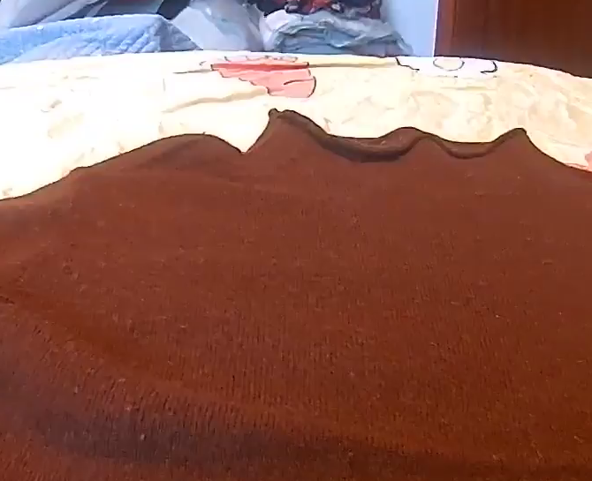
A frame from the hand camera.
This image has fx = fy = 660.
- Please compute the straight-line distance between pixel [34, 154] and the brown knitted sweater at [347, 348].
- around 25.8 cm
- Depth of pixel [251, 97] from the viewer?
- around 50.3 cm
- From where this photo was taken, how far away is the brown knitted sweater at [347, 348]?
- around 22.8 cm
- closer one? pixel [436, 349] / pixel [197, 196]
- pixel [436, 349]
